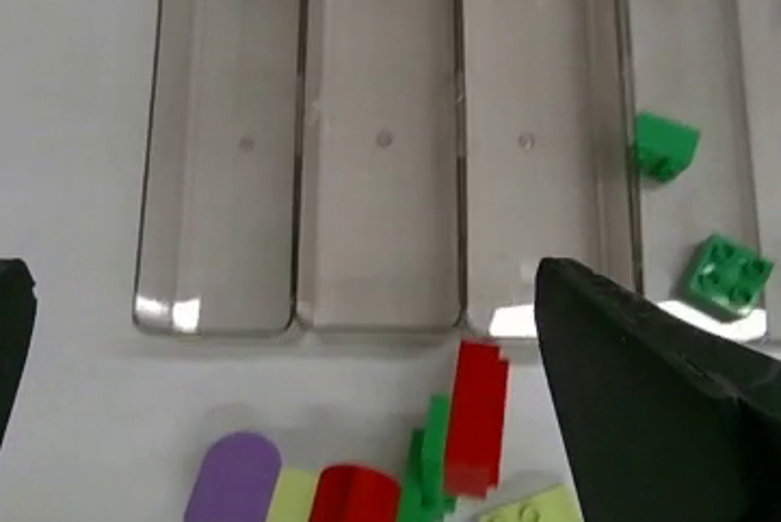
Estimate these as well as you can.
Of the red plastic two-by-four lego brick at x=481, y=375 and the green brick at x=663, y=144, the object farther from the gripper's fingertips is the green brick.
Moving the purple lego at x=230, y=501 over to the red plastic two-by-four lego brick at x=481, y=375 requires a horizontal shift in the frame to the right.
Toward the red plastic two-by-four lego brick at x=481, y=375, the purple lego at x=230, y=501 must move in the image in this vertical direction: up.
